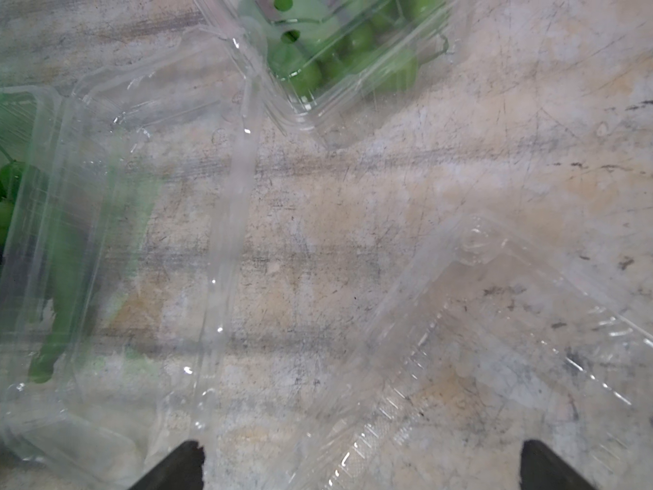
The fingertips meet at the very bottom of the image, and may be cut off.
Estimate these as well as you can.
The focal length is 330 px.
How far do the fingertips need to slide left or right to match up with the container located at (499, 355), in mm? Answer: right 70 millimeters
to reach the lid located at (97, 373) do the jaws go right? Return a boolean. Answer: false
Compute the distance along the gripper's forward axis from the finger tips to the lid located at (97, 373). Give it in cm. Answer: roughly 9.7 centimeters
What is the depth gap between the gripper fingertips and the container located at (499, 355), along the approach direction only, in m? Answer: roughly 0.071 meters
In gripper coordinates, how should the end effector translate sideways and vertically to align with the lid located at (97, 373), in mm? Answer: left 169 millimeters, then down 55 millimeters
